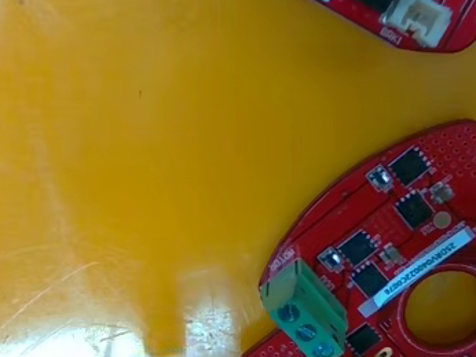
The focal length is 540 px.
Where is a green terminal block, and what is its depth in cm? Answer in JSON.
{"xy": [297, 302], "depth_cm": 9.8}
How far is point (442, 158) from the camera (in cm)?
10.3
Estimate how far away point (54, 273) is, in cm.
10.7
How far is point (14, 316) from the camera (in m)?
0.110
